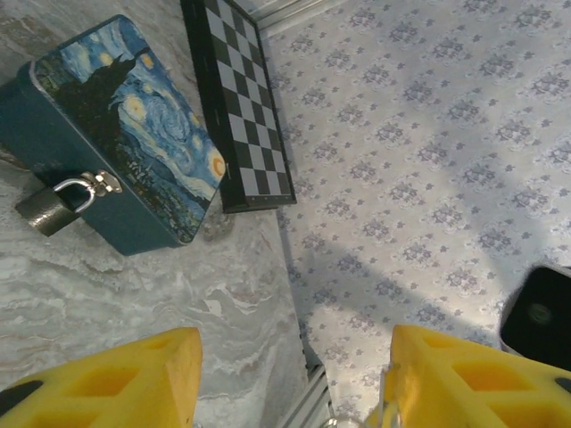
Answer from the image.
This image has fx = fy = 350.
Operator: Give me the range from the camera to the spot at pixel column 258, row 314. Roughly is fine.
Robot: 0.53 m.
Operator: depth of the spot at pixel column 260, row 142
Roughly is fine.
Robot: 0.57 m.
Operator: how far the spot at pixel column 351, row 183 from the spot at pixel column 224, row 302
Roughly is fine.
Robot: 0.36 m.
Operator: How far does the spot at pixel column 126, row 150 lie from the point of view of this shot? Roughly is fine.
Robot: 0.27 m.
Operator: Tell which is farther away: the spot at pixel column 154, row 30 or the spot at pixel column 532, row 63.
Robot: The spot at pixel column 532, row 63.
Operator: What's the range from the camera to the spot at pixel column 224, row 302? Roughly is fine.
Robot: 0.46 m.
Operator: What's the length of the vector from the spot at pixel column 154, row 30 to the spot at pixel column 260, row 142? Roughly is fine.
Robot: 0.21 m.
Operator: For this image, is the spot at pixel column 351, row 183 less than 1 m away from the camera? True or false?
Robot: True.
